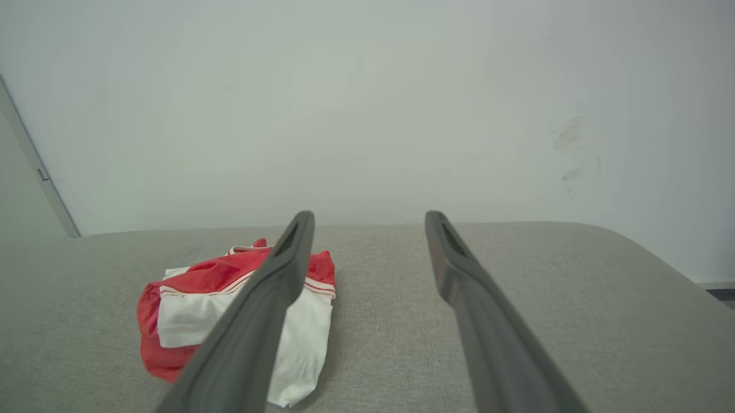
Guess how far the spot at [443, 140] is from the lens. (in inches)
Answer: I'd estimate 24.2 in.
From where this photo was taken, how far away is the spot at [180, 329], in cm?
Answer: The depth is 21.1 cm.
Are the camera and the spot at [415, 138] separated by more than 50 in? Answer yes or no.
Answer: no
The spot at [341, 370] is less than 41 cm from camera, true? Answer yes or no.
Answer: yes
